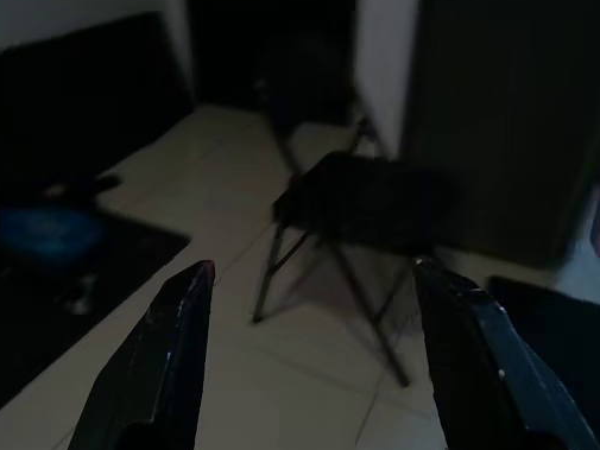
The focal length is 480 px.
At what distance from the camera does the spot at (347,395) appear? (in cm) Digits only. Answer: 101.0
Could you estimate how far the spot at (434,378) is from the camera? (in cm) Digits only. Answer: 10.2
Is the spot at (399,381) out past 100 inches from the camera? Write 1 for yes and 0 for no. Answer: 0
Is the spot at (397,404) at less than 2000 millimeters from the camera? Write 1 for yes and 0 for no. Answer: 1
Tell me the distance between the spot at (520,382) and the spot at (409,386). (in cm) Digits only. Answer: 103.1
